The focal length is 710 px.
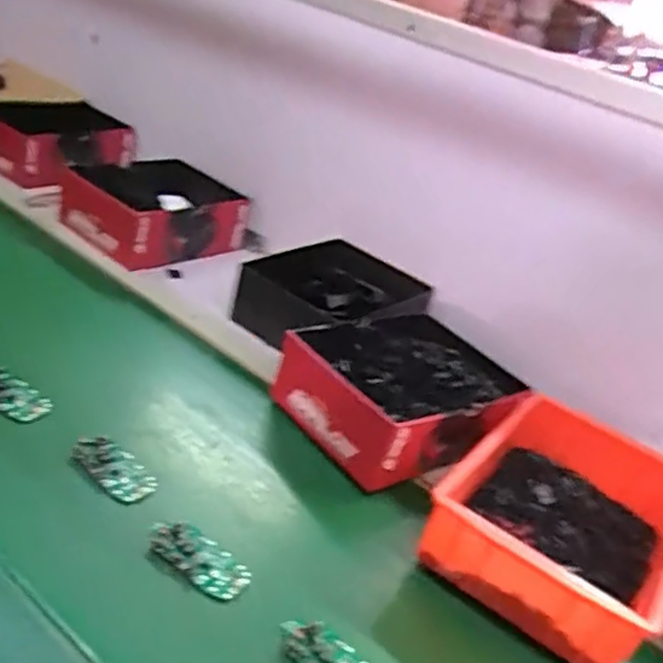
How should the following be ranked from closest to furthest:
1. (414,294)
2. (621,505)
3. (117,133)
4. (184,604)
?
(184,604), (621,505), (414,294), (117,133)

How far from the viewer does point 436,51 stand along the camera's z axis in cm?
106.9

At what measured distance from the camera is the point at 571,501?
78.6 centimetres

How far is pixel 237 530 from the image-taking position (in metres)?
0.659

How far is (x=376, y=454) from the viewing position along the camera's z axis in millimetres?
733

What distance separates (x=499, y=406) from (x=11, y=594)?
1.727 ft

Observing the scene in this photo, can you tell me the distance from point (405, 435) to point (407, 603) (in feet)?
0.531

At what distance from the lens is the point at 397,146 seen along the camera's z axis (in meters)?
1.460

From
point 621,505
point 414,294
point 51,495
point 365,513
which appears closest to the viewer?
point 51,495

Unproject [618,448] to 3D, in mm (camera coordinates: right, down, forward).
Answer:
(324, 135, 819)

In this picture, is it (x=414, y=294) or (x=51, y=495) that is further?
(x=414, y=294)

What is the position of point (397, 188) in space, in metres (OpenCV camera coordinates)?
(0.139, -0.301, 1.578)

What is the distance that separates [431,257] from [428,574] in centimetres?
109.8

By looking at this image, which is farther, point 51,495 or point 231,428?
point 231,428

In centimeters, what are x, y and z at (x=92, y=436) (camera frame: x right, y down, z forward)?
(-24.6, 10.8, 70.5)

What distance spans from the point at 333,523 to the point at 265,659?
0.185 meters

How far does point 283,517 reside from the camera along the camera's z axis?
697mm

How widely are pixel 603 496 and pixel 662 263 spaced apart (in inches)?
14.38

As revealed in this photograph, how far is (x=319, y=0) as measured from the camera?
1.098 m

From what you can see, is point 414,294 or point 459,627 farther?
point 414,294

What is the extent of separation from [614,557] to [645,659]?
0.365 feet

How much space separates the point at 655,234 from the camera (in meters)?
1.018

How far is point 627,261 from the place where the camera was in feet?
3.459
